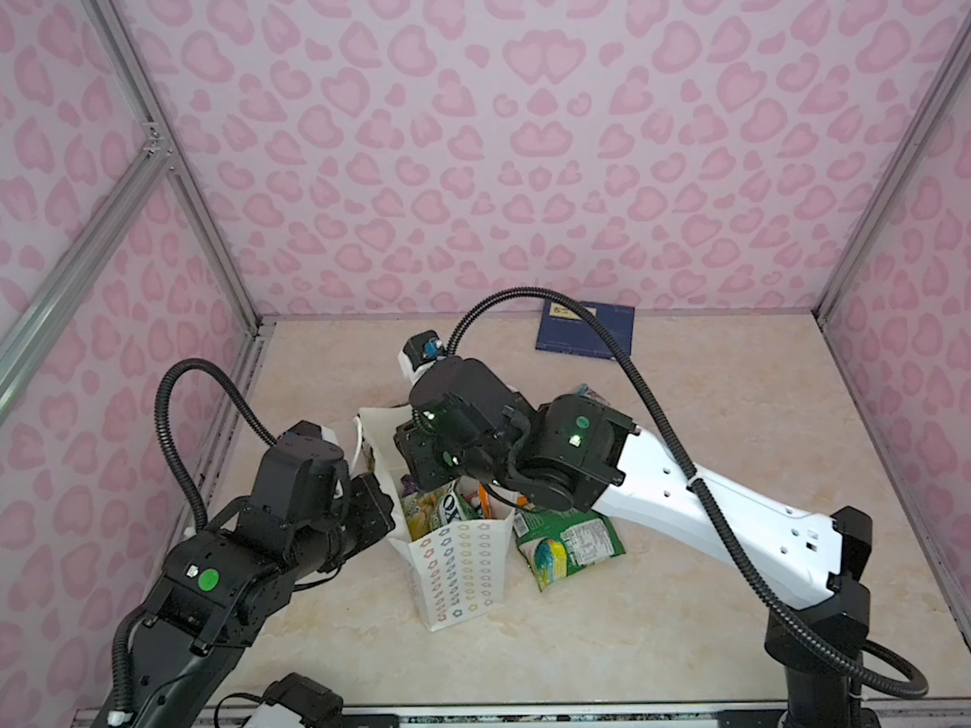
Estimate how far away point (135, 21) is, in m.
0.835
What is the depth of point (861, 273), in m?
1.148
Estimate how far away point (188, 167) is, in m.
0.984
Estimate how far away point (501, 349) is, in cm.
115.2
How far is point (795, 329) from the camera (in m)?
1.218
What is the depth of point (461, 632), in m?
0.839
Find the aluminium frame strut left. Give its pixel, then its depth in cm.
(148, 156), 90.2 cm
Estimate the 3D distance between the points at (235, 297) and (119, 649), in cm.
86.8
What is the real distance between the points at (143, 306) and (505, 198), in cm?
61.0
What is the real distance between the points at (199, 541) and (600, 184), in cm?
83.9
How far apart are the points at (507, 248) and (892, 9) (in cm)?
67.7
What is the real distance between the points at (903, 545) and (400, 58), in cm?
106.4
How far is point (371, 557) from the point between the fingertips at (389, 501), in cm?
8.1
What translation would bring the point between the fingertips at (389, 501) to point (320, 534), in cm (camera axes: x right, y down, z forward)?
-3.0, -0.7, -16.5
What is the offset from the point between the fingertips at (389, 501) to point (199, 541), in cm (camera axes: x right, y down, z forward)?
-9.8, -2.4, -24.3
